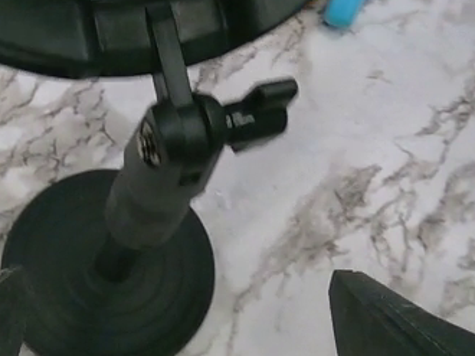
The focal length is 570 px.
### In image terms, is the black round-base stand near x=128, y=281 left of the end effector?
yes

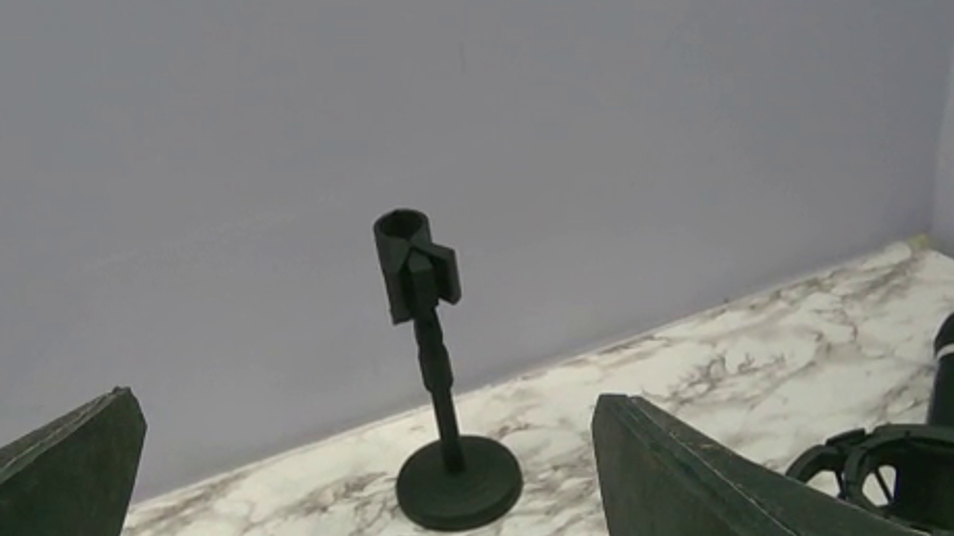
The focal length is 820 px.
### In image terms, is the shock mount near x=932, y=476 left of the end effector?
no

